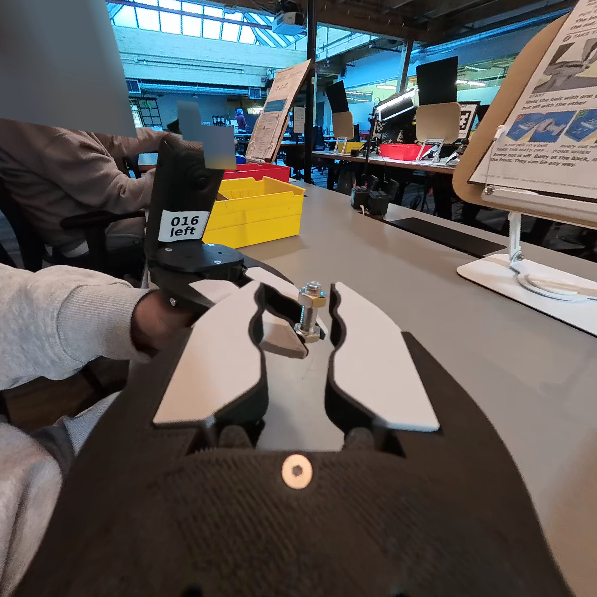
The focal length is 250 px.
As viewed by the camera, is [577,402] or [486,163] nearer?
[577,402]

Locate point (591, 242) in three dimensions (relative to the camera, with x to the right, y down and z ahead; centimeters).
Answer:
(207.7, -39.8, 177.6)

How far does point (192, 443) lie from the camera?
5.9cm

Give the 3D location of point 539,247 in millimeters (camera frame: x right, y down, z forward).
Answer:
(519, -110, 540)

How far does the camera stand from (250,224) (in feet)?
1.684

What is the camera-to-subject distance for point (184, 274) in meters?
0.186

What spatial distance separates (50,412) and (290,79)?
5.696 ft

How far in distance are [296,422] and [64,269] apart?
0.277 meters

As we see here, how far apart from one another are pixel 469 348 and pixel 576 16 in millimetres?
427

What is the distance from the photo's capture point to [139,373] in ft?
0.246

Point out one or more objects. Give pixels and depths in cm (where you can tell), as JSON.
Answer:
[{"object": "clipboard stand", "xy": [476, 171], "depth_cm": 36.9}, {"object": "black mat", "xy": [446, 232], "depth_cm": 61.6}, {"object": "red bin", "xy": [258, 171]}, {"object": "nut", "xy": [312, 298], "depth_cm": 14.7}, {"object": "seated person", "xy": [64, 168], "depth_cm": 70.6}]

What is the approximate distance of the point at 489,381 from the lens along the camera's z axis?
25.2 centimetres

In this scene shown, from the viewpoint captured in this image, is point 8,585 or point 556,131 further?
point 556,131

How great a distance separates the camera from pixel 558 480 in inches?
7.13

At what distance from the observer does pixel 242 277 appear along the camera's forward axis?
205 millimetres

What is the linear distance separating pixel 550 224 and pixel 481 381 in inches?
78.17

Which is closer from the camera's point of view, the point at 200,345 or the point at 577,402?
the point at 200,345

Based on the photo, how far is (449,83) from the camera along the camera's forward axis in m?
1.538
